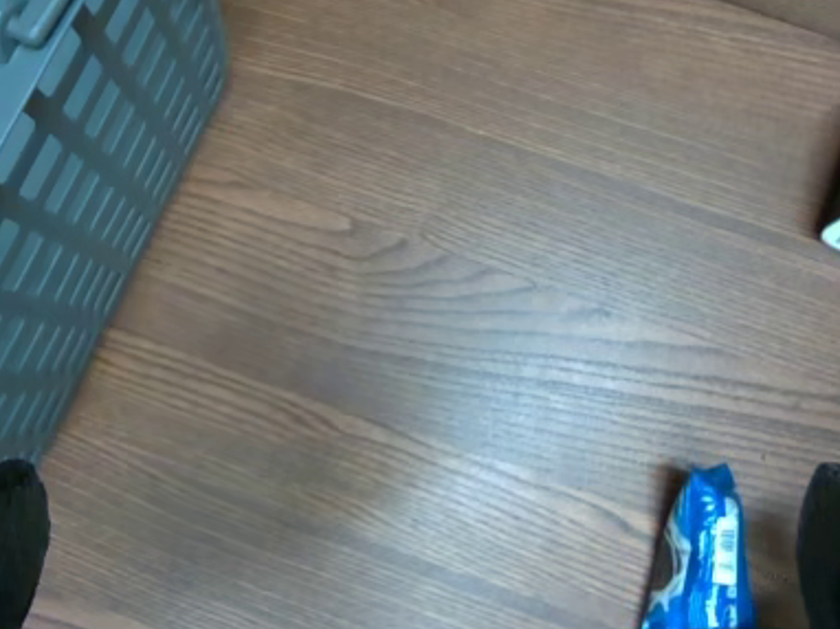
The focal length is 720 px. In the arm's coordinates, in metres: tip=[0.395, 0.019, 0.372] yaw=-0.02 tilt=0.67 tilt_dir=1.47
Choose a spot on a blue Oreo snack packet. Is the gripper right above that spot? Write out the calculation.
Blue Oreo snack packet: pixel (700, 599)
Going straight down, the gripper lands at: (371, 427)
Gap right in the picture ≈ 0.196 m
Gap up in the picture ≈ -0.097 m
Picture right, in the arm's axes = (cos(yaw), sin(yaw)) = (cos(-0.02), sin(-0.02)) = (1.000, -0.020)
Picture up, in the arm's axes = (-sin(yaw), cos(yaw)) = (0.020, 1.000)
Move = gap right * picture right + gap up * picture up = 0.196 * (1.000, -0.020) + (-0.097) * (0.020, 1.000) = (0.194, -0.101) m
Goal = tip + move = (0.395, 0.019) + (0.194, -0.101) = (0.589, -0.082) m
Length of the move = sqrt(0.194^2 + (-0.101)^2) = 0.219 m
Lined up (within 0.02 m)? 0.219 >= 0.02, so no
